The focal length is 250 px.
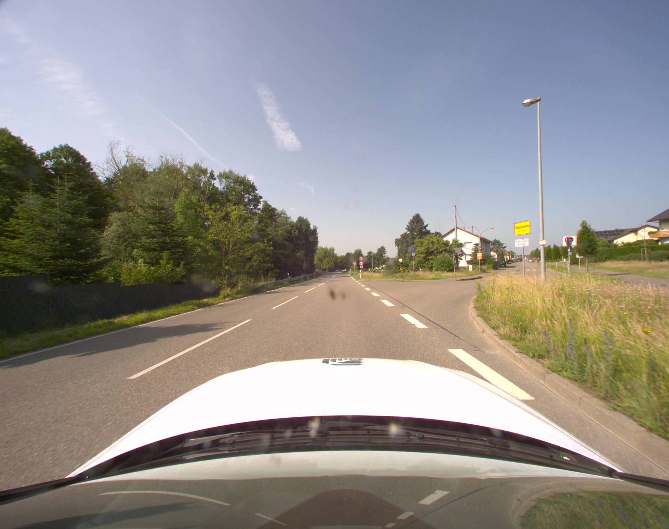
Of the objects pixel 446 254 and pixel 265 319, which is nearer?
pixel 265 319

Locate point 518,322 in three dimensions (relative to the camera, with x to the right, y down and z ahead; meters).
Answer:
(3.29, 1.07, 4.58)

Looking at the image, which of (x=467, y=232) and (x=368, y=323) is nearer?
(x=368, y=323)

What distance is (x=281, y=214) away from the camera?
189 feet

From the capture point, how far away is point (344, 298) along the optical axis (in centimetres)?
1143

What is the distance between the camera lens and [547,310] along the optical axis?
4911 mm

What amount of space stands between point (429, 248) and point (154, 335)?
34011 mm

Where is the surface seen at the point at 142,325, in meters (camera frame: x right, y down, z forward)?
(-6.05, 1.89, 7.69)

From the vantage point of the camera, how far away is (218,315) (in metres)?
8.62

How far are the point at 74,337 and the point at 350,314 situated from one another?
697 centimetres

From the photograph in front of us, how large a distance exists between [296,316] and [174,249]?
524 inches

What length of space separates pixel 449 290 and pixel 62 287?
15.7m

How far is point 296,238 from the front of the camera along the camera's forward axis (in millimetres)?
64602

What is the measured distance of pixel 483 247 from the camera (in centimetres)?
5748

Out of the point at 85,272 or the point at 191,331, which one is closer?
the point at 191,331

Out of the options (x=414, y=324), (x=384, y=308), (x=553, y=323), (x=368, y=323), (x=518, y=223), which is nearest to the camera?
(x=553, y=323)

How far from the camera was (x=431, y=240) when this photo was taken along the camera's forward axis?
113 ft

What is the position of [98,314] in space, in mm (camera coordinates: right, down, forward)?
(-9492, 2022, 9888)

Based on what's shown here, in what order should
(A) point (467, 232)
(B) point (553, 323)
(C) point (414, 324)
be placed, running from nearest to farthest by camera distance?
(B) point (553, 323) → (C) point (414, 324) → (A) point (467, 232)

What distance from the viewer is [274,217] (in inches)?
2330

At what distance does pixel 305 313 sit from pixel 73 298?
28.1 feet

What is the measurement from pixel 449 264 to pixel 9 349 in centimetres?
3310

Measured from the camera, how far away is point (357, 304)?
31.2ft
